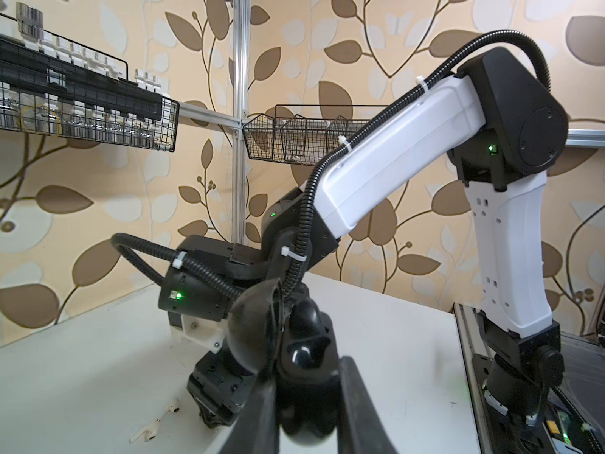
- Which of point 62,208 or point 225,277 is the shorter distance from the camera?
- Point 225,277 is in front.
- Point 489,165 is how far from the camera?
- 262mm or so.
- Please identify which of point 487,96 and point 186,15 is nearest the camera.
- Looks like point 487,96.
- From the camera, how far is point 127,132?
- Approximately 421mm.
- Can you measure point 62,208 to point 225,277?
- Straight line: 466mm.
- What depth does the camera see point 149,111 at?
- That's 443mm.
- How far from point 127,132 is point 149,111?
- Roughly 53mm.
